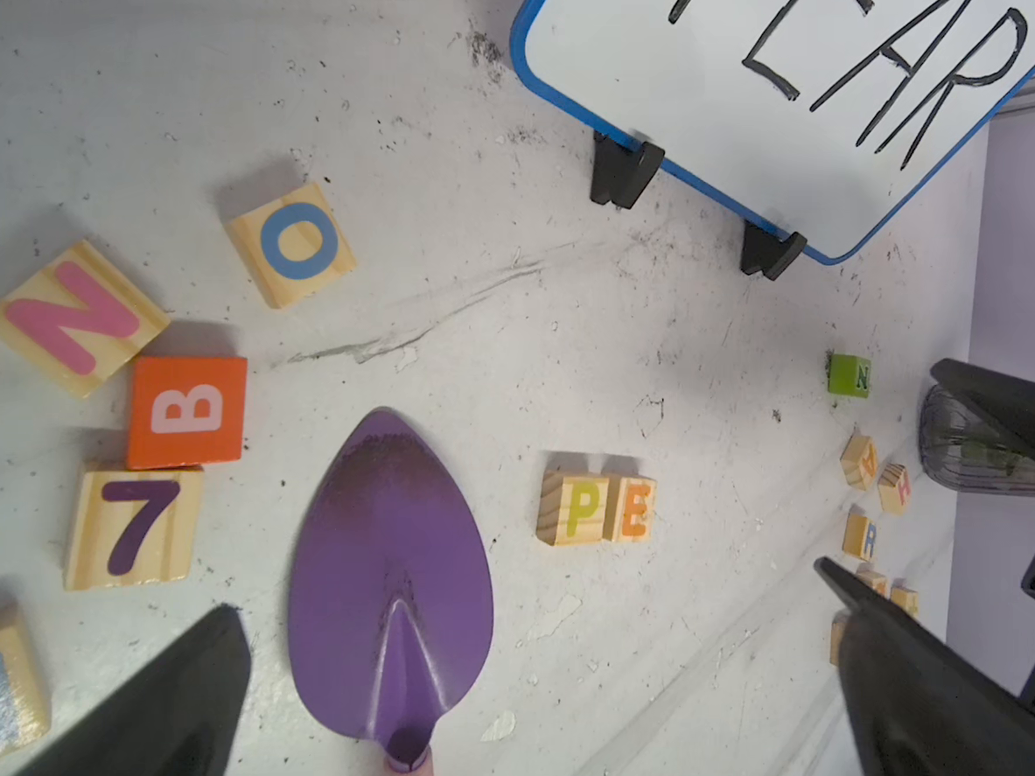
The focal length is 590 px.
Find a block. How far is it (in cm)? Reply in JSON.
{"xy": [78, 320], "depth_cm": 15.7}
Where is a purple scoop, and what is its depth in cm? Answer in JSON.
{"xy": [393, 597], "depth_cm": 20.5}
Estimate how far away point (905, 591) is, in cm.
54.5
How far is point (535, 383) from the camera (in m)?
0.275
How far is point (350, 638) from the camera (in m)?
0.199
